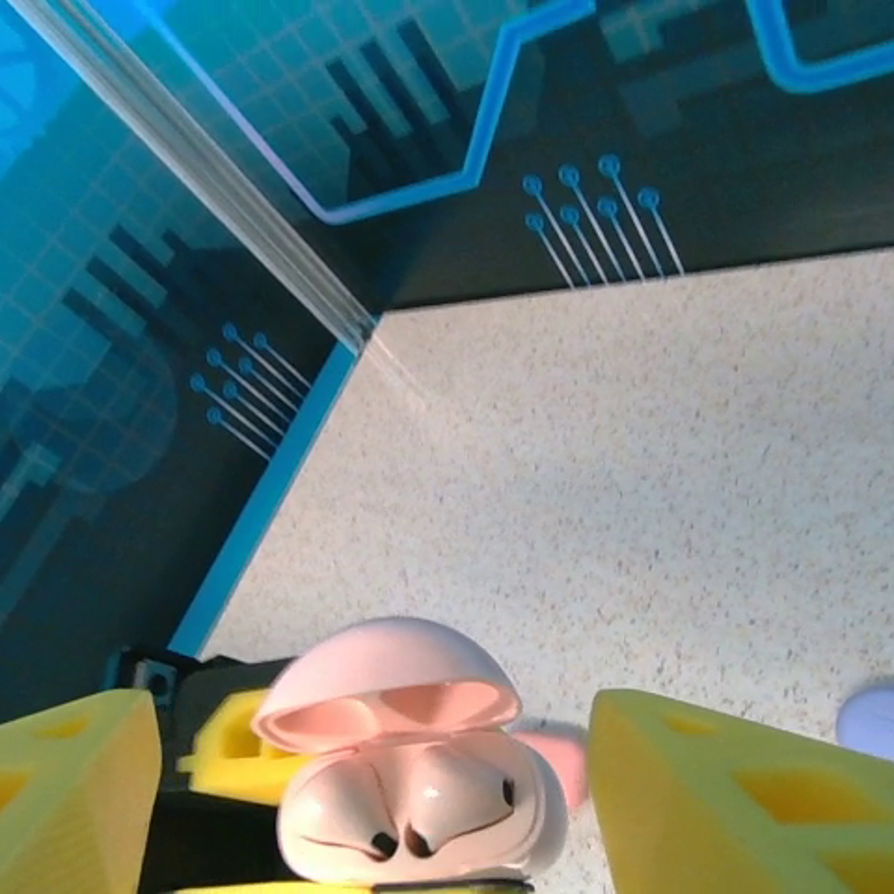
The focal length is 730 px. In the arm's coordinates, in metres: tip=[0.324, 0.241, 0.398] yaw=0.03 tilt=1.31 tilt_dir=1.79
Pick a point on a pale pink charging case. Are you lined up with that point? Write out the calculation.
Pale pink charging case: at (418, 790)
Spot straight below the gripper: (504, 805)
Offset right in the picture: about -0.011 m
Offset up in the picture: about 0.002 m
Picture right, in the arm's axes = (cos(yaw), sin(yaw)) = (cos(0.03), sin(0.03)) = (1.000, 0.030)
Picture up, in the arm's axes = (-sin(yaw), cos(yaw)) = (-0.030, 1.000)
Move = offset right * picture right + offset up * picture up = -0.011 * (1.000, 0.030) + 0.002 * (-0.030, 1.000) = (-0.011, 0.002) m
Goal = tip + move = (0.324, 0.241) + (-0.011, 0.002) = (0.313, 0.243) m
Length of the move = sqrt((-0.011)^2 + 0.002^2) = 0.011 m
Lined up (within 0.02 m)? 0.011 < 0.02, so yes
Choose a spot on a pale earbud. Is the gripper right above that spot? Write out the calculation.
Pale earbud: at (339, 809)
Spot straight below the gripper: (504, 805)
Offset right in the picture: about -0.024 m
Offset up in the picture: about 0.002 m
Picture right, in the arm's axes = (cos(yaw), sin(yaw)) = (cos(0.03), sin(0.03)) = (1.000, 0.030)
Picture up, in the arm's axes = (-sin(yaw), cos(yaw)) = (-0.030, 1.000)
Move = offset right * picture right + offset up * picture up = -0.024 * (1.000, 0.030) + 0.002 * (-0.030, 1.000) = (-0.024, 0.001) m
Goal = tip + move = (0.324, 0.241) + (-0.024, 0.001) = (0.300, 0.242) m
Length of the move = sqrt((-0.024)^2 + 0.001^2) = 0.024 m
Lined up (within 0.02 m)? 0.024 >= 0.02, so no
